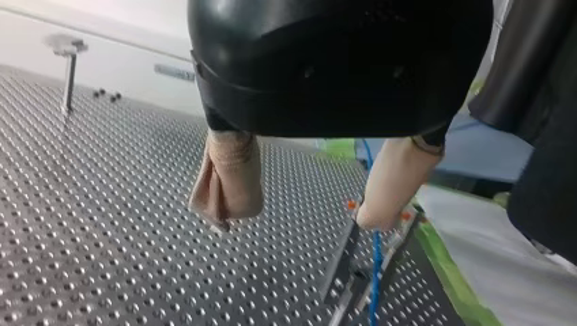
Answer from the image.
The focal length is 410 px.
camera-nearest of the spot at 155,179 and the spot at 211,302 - The spot at 211,302
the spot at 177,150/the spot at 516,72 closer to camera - The spot at 177,150
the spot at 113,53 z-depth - 1163 millimeters
